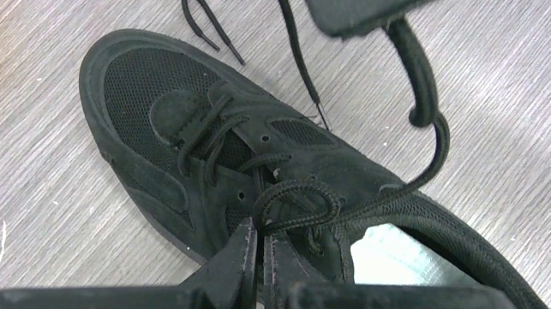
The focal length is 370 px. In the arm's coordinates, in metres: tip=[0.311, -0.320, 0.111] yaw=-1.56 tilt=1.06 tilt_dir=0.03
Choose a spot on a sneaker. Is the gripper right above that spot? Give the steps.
Sneaker: pixel (245, 166)
Spot straight below the gripper: (264, 238)
Offset right in the picture ≈ -0.006 m
Offset up in the picture ≈ 0.028 m
Picture right, in the arm's axes = (cos(yaw), sin(yaw)) = (cos(-1.56), sin(-1.56)) = (0.011, -1.000)
Picture up, in the arm's axes = (-sin(yaw), cos(yaw)) = (1.000, 0.011)
Move = offset right · picture right + offset up · picture up = -0.006 · (0.011, -1.000) + 0.028 · (1.000, 0.011) = (0.028, 0.006) m
Goal = tip + move = (0.311, -0.320) + (0.028, 0.006) = (0.339, -0.314) m
Length of the move = √(0.028² + 0.006²) = 0.029 m
Lined up (within 0.02 m)? 0.029 ≥ 0.02, so no
